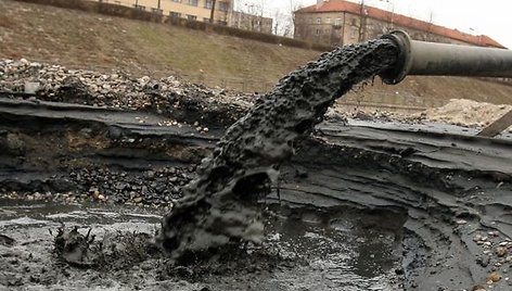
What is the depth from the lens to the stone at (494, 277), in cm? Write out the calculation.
Edges: (486, 277), (502, 277)
True size across the view ≈ 12.8 cm
Apparent size = 502 − 486 = 16 px
Focal length ≈ 580 px
Depth = focal length × true size ÷ apparent size = 580 × 12.8 ÷ 16 = 464.0 cm
